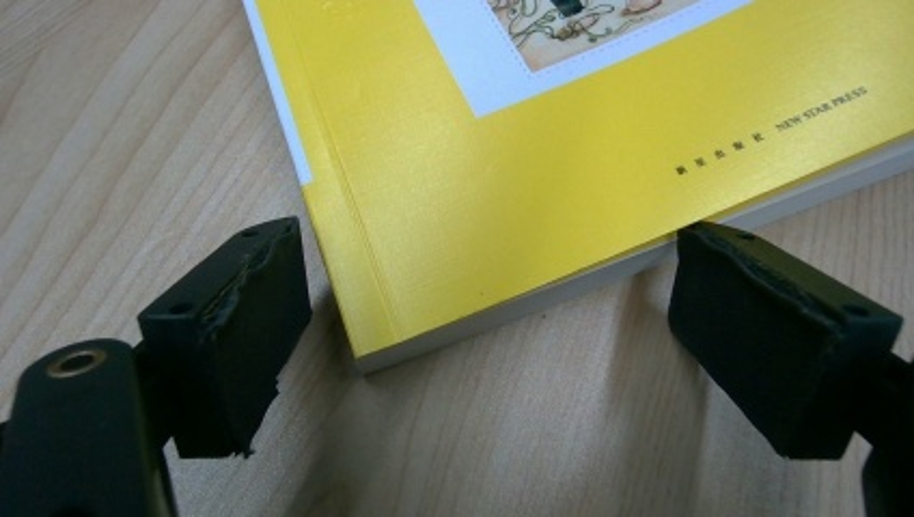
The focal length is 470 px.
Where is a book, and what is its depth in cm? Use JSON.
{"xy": [518, 182], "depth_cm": 9.3}
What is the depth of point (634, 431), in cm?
9.3
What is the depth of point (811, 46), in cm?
9.7
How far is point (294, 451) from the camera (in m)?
0.09
